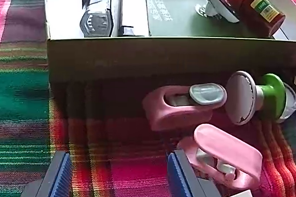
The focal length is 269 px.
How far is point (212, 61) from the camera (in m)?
0.177
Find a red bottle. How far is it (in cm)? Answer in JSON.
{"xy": [258, 4], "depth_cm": 21.6}
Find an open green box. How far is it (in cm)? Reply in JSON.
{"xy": [161, 55], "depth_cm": 16.0}
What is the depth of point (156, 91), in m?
0.149
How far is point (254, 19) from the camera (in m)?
0.223
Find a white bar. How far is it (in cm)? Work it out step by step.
Pixel: (134, 6)
Edges: (120, 7), (147, 8)
Apparent size = √((147 - 120)² + (8 - 7)²) = 27 px
True size ≈ 2.1 cm
Depth = focal length × true size / apparent size = 269 × 2.1 / 27 = 20.9 cm
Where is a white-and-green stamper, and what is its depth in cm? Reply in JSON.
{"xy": [262, 97], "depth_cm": 15.3}
